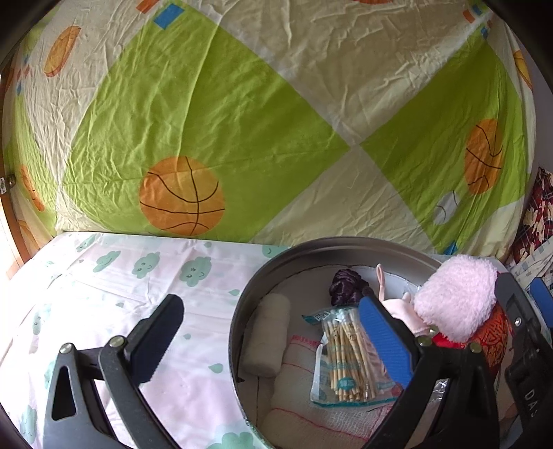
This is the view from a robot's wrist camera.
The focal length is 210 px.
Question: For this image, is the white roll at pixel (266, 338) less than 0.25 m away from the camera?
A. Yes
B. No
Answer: A

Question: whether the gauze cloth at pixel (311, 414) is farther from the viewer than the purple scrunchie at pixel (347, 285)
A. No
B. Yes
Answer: A

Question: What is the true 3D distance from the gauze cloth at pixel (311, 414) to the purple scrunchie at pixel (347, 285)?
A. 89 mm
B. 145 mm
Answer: B

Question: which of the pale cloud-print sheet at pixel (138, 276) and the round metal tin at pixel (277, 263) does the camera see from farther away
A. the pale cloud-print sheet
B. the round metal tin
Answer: A

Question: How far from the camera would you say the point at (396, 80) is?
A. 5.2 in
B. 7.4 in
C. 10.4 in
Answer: B

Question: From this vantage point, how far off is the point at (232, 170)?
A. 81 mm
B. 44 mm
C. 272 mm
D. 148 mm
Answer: C

